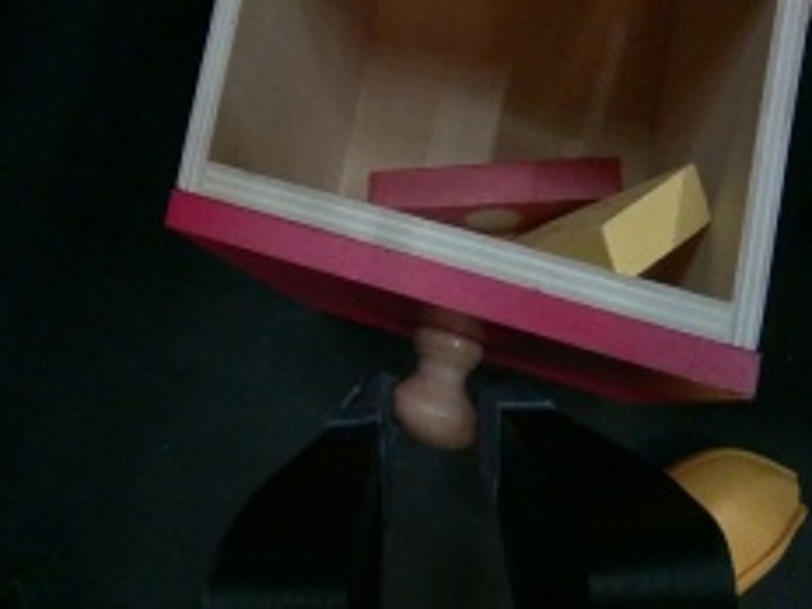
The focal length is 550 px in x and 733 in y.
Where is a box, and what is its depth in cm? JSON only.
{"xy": [372, 29], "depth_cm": 17.8}
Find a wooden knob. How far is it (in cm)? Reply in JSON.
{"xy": [435, 407], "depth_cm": 12.4}
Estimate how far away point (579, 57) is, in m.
0.17
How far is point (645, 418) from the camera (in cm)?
19.0
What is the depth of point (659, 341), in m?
0.09
